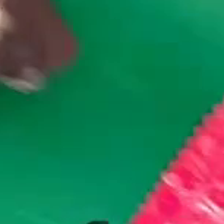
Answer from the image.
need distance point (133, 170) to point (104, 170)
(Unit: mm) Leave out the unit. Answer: 9
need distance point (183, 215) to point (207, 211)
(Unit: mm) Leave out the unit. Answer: 7
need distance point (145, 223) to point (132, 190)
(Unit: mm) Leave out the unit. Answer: 10
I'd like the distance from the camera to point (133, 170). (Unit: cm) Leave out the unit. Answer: 13.9
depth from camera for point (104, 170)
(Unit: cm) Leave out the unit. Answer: 13.8
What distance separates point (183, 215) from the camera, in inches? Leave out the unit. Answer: 5.3
